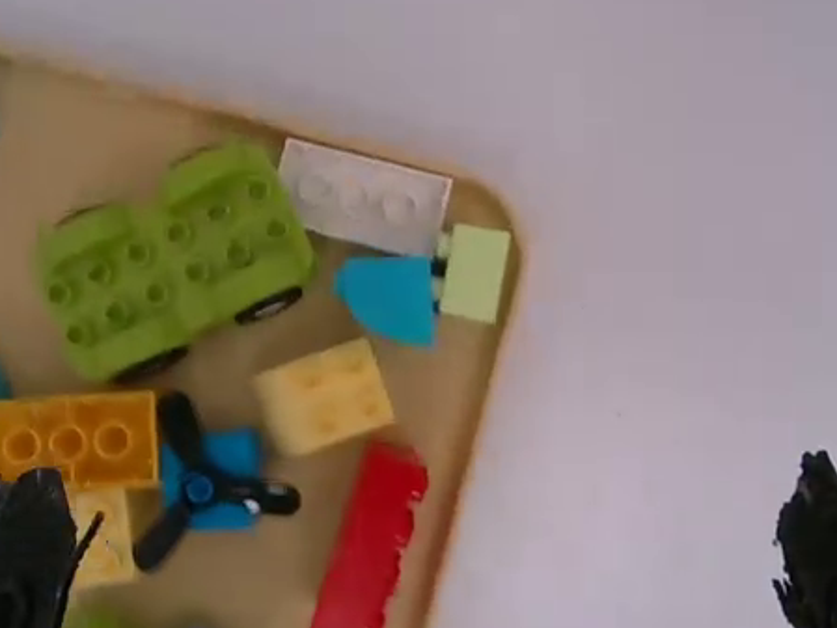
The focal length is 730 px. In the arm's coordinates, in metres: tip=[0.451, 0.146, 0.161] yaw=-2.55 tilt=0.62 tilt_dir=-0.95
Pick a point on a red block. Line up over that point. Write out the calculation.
Red block: pixel (394, 479)
Going straight down, the gripper lands at: (433, 420)
Gap right in the picture ≈ -0.013 m
Gap up in the picture ≈ -0.018 m
Picture right, in the arm's axes = (cos(yaw), sin(yaw)) = (cos(-2.55), sin(-2.55)) = (-0.830, -0.558)
Picture up, in the arm's axes = (-sin(yaw), cos(yaw)) = (0.558, -0.830)
Move = gap right × picture right + gap up × picture up = -0.013 × (-0.830, -0.558) + (-0.018) × (0.558, -0.830) = (0.001, 0.022) m
Target = tip + move = (0.451, 0.146) + (0.001, 0.022) = (0.452, 0.168) m
Distance to move = √(0.001² + 0.022²) = 0.022 m
Lined up already (within 0.02 m)? 0.022 ≥ 0.02, so no
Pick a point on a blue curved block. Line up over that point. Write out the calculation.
Blue curved block: pixel (386, 293)
Going straight down, the gripper lands at: (433, 420)
Gap right in the picture ≈ -0.015 m
Gap up in the picture ≈ 0.045 m
Picture right, in the arm's axes = (cos(yaw), sin(yaw)) = (cos(-2.55), sin(-2.55)) = (-0.830, -0.558)
Picture up, in the arm's axes = (-sin(yaw), cos(yaw)) = (0.558, -0.830)
Move = gap right × picture right + gap up × picture up = -0.015 × (-0.830, -0.558) + 0.045 × (0.558, -0.830) = (0.038, -0.029) m
Target = tip + move = (0.451, 0.146) + (0.038, -0.029) = (0.489, 0.117) m
Distance to move = √(0.038² + (-0.029)²) = 0.048 m
Lined up already (within 0.02 m)? 0.048 ≥ 0.02, so no
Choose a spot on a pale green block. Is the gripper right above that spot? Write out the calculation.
Pale green block: pixel (472, 289)
Going straight down, the gripper lands at: (433, 420)
Gap right in the picture ≈ 0.015 m
Gap up in the picture ≈ 0.047 m
Picture right, in the arm's axes = (cos(yaw), sin(yaw)) = (cos(-2.55), sin(-2.55)) = (-0.830, -0.558)
Picture up, in the arm's axes = (-sin(yaw), cos(yaw)) = (0.558, -0.830)
Move = gap right × picture right + gap up × picture up = 0.015 × (-0.830, -0.558) + 0.047 × (0.558, -0.830) = (0.014, -0.047) m
Target = tip + move = (0.451, 0.146) + (0.014, -0.047) = (0.465, 0.099) m
Distance to move = √(0.014² + (-0.047)²) = 0.049 m
Lined up (within 0.02 m)? 0.049 ≥ 0.02, so no
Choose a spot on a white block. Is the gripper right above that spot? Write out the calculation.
White block: pixel (386, 205)
Going straight down, the gripper lands at: (433, 420)
Gap right in the picture ≈ -0.017 m
Gap up in the picture ≈ 0.080 m
Picture right, in the arm's axes = (cos(yaw), sin(yaw)) = (cos(-2.55), sin(-2.55)) = (-0.830, -0.558)
Picture up, in the arm's axes = (-sin(yaw), cos(yaw)) = (0.558, -0.830)
Move = gap right × picture right + gap up × picture up = -0.017 × (-0.830, -0.558) + 0.080 × (0.558, -0.830) = (0.059, -0.057) m
Target = tip + move = (0.451, 0.146) + (0.059, -0.057) = (0.510, 0.089) m
Distance to move = √(0.059² + (-0.057)²) = 0.082 m
Lined up (within 0.02 m)? 0.082 ≥ 0.02, so no
